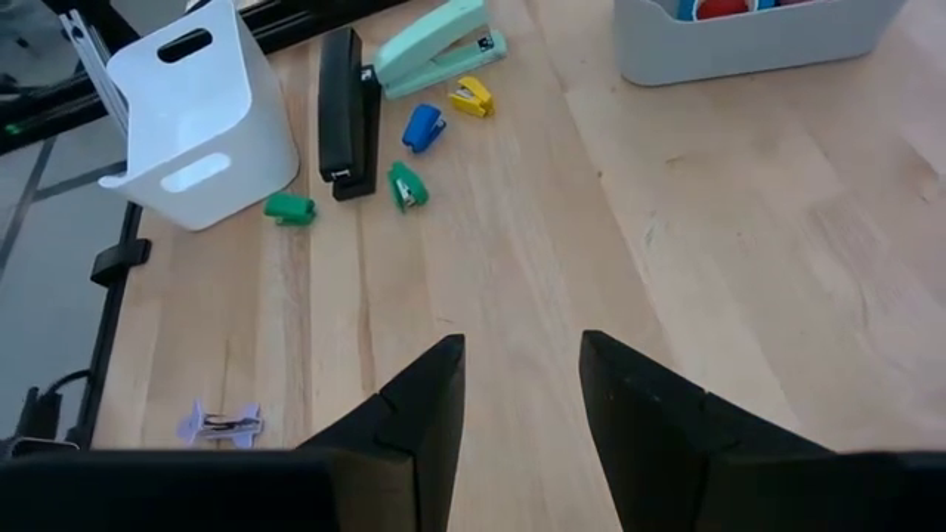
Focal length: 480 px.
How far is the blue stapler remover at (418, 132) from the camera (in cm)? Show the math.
Actual size ~ 3.9 cm
Opposite edges: (408, 146), (437, 108)
Size in pixels = sqrt((437 - 408)**2 + (146 - 108)**2) = 48 px
Depth = focal length * actual size / size in pixels = 480 * 3.9 / 48 = 39.0 cm
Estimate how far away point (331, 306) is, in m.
0.358
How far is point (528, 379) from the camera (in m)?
0.295
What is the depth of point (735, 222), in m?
0.308
